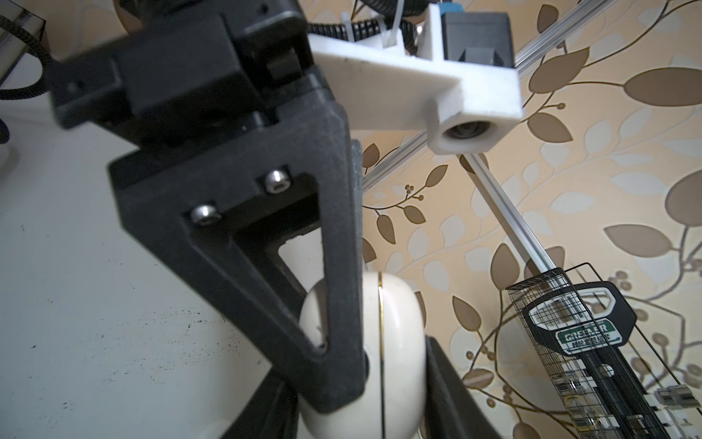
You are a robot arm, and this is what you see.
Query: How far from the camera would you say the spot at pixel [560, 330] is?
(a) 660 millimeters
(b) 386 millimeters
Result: (b)
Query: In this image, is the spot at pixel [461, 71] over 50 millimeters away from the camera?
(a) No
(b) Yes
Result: (b)
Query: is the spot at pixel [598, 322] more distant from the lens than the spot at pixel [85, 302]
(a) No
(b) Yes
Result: (b)
